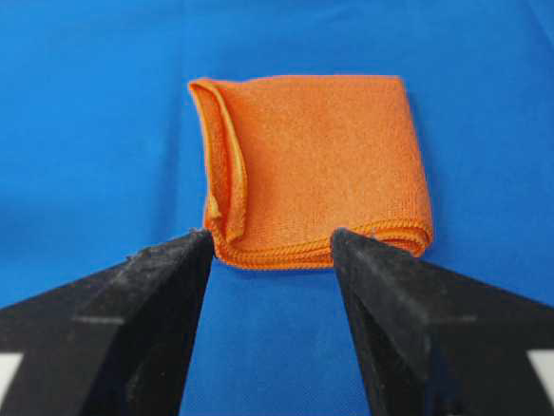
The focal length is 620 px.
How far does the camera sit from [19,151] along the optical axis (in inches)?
17.21

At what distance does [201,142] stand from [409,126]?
0.137 meters

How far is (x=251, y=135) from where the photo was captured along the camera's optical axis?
0.391m

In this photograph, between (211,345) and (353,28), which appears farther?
(353,28)

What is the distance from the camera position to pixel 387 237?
0.336m

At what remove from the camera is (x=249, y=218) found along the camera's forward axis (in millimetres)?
348

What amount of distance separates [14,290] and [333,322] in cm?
18.5

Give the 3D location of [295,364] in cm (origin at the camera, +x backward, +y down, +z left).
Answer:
(-31.0, 7.9, -0.9)

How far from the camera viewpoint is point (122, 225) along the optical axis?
379mm

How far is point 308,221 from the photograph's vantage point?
349 mm

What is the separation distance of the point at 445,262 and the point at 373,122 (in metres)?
0.104

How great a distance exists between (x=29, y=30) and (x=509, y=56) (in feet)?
1.302

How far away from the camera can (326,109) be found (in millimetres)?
403

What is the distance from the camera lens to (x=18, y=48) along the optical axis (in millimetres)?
522

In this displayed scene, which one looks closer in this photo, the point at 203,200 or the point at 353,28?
the point at 203,200

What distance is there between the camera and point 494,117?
0.414 metres

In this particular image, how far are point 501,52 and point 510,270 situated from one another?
0.654 ft

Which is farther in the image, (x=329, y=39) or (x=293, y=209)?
(x=329, y=39)

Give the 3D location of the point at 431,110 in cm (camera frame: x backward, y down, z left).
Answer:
(-42.4, -6.6, -10.6)

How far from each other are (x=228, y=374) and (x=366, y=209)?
11.7cm

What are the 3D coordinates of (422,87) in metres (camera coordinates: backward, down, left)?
(-0.442, -0.085, -0.103)
